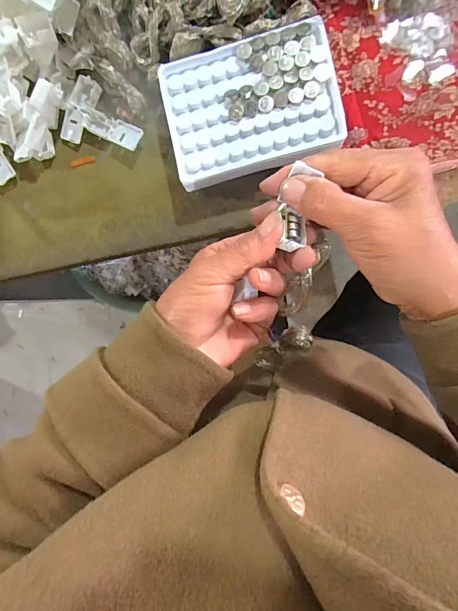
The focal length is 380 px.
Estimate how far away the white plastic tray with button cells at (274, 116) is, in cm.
29.3
